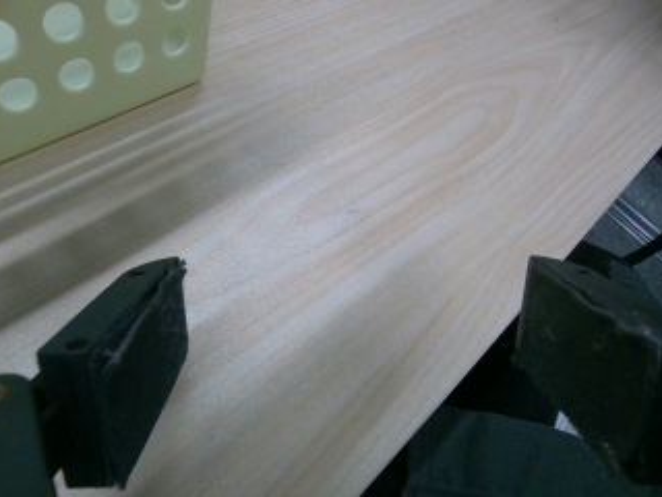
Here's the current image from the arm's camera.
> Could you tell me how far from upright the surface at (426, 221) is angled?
Around 90°
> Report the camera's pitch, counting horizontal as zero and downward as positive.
Around 57°
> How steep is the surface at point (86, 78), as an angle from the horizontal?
Around 87°
